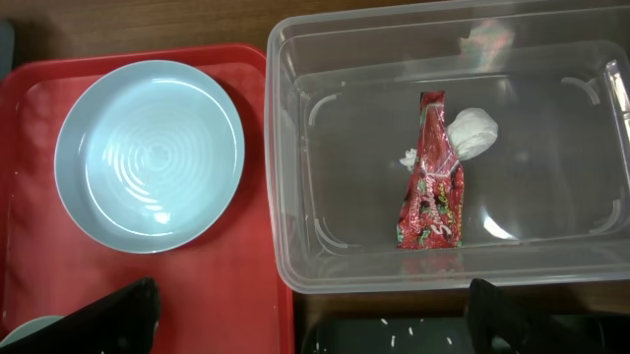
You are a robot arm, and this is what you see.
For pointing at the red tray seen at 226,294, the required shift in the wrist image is down.
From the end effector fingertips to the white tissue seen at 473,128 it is 23.3 centimetres.
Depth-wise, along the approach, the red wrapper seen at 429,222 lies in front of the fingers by 15.9 centimetres.
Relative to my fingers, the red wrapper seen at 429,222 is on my right.
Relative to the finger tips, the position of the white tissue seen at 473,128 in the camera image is higher.
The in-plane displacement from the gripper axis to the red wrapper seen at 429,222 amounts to 9.9 centimetres right and 7.8 centimetres down.
